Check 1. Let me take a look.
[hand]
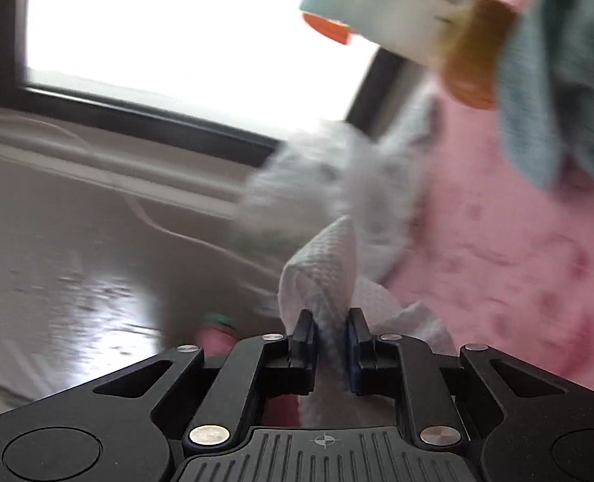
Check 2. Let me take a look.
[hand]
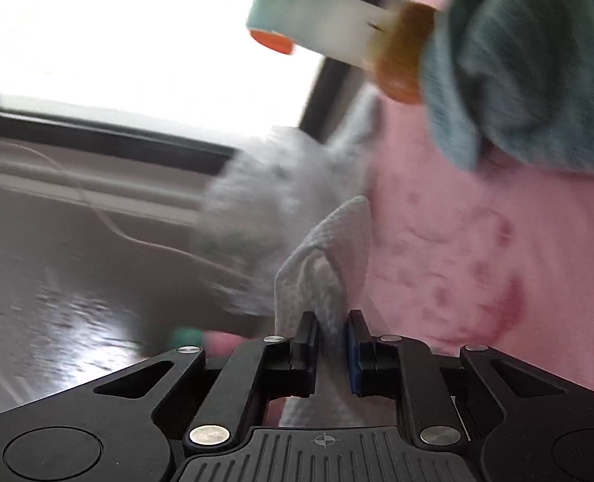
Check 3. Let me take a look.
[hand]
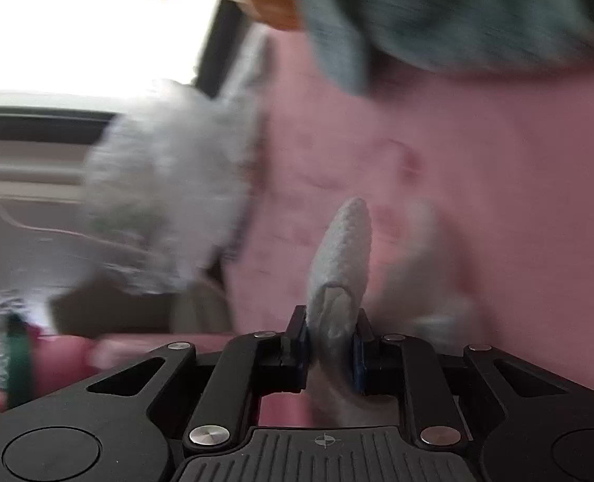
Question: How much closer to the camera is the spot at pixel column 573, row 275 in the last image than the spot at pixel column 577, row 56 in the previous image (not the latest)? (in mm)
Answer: 37 mm.

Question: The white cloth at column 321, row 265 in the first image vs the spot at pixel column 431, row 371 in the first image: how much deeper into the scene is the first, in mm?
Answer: 50 mm.

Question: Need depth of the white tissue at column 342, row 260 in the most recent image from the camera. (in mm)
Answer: 118 mm.

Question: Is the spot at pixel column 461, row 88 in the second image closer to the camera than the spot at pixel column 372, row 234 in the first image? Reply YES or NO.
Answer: YES.

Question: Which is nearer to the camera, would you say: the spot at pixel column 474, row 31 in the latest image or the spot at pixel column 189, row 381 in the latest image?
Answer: The spot at pixel column 189, row 381 in the latest image.

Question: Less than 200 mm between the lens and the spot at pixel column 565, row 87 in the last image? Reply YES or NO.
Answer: YES.

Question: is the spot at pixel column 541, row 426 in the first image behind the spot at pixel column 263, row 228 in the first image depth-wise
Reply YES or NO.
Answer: NO.

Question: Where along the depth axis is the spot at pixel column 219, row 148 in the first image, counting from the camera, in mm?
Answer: 628 mm.

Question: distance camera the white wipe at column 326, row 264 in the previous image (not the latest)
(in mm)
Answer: 126 mm.

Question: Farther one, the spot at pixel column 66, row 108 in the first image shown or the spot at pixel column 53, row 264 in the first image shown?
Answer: The spot at pixel column 53, row 264 in the first image shown.

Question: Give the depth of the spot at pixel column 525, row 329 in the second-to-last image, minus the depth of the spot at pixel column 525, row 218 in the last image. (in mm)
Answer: 49 mm.

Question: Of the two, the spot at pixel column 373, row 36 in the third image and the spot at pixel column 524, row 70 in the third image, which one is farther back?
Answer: The spot at pixel column 373, row 36 in the third image.

